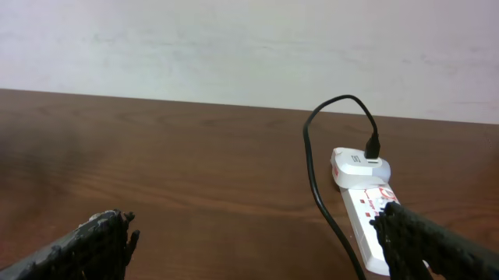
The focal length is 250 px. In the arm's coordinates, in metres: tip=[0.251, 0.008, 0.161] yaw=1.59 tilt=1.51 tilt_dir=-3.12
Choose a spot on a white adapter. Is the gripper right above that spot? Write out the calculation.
White adapter: at (361, 174)
Going straight down, the gripper lands: below the image
Gap right in the image ≈ 0.145 m
Gap up in the image ≈ 0.193 m
Image right, in the arm's axes = (cos(yaw), sin(yaw)) = (cos(1.59), sin(1.59)) = (-0.019, 1.000)
Image up, in the arm's axes = (-sin(yaw), cos(yaw)) = (-1.000, -0.019)
Move = gap right × image right + gap up × image up = 0.145 × (-0.019, 1.000) + 0.193 × (-1.000, -0.019) = (-0.196, 0.141) m
Goal = tip + move = (0.251, 0.008) + (-0.196, 0.141) = (0.055, 0.149) m
Distance to move = √((-0.196)² + 0.141²) = 0.241 m
Lined up (within 0.02 m)? 0.241 ≥ 0.02, so no
